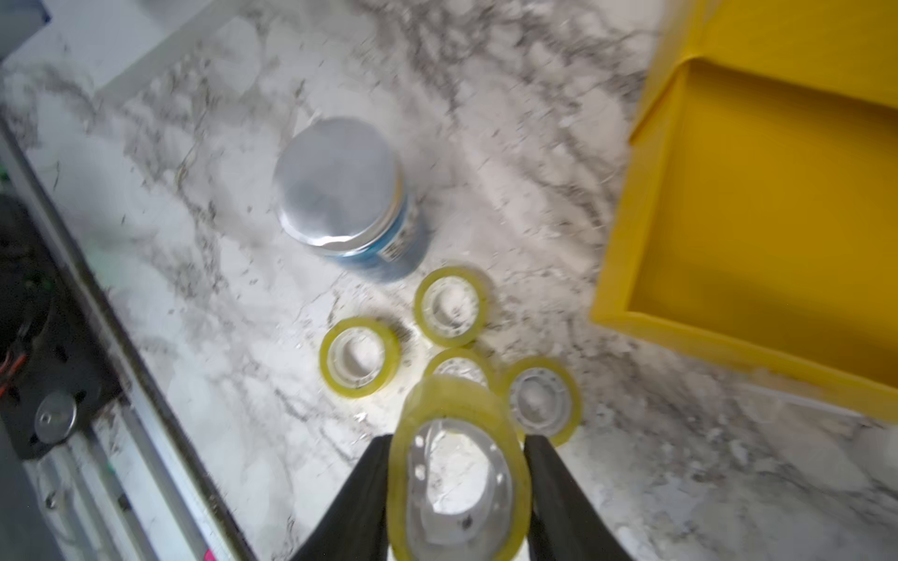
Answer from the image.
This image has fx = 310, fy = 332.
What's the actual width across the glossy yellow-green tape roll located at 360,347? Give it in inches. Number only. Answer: 2.0
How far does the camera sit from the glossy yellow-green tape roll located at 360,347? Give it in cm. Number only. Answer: 21.5
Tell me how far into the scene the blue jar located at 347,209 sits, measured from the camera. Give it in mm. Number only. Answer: 142
